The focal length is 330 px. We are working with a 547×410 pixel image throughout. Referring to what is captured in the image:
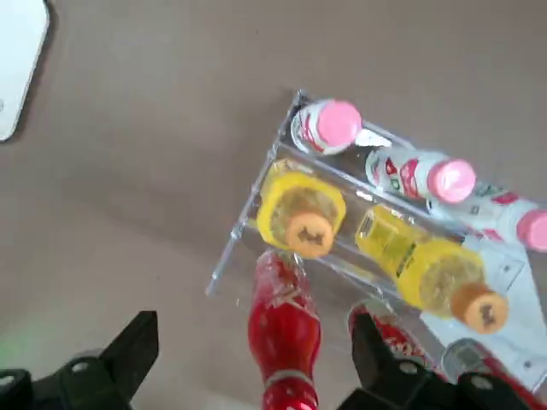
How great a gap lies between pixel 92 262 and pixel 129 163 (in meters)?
0.174

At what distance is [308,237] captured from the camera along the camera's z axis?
0.665ft

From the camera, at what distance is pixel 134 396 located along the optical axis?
1.892 ft

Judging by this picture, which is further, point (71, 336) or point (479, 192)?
point (71, 336)

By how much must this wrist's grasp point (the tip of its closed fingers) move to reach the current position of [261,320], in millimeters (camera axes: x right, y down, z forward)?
(1, 13, 33)

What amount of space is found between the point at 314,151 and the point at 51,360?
1.863ft

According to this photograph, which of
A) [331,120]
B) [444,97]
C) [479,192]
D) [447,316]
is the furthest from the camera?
[444,97]

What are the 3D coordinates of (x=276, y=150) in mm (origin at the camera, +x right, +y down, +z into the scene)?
(2, -88, 496)

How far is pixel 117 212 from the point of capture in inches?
20.25

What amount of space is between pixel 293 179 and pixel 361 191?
0.927ft

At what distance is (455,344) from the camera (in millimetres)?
358

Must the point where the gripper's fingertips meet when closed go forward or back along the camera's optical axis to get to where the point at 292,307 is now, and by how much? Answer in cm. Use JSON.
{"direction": "forward", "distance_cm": 3.6}

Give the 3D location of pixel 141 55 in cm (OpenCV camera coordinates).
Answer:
(-19.1, -22.0, 47.1)

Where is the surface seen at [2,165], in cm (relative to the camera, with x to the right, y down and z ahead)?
(-41.2, -6.7, 49.8)

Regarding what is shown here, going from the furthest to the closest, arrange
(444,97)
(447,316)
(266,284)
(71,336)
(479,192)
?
1. (71,336)
2. (444,97)
3. (479,192)
4. (447,316)
5. (266,284)

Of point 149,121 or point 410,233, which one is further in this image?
point 149,121

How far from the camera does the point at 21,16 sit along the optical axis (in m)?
0.454

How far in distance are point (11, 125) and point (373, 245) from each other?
1.755ft

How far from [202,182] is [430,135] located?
0.352 metres

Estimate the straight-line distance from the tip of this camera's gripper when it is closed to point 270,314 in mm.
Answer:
35

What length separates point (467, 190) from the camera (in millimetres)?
312

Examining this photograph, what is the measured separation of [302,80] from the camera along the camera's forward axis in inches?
18.89

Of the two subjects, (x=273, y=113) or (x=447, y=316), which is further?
(x=273, y=113)

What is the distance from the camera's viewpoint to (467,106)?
1.604ft

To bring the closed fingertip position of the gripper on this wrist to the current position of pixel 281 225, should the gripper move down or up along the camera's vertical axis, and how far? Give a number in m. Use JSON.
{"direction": "up", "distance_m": 0.040}

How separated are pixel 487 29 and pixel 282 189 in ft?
1.459

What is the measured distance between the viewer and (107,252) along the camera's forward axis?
0.527 metres
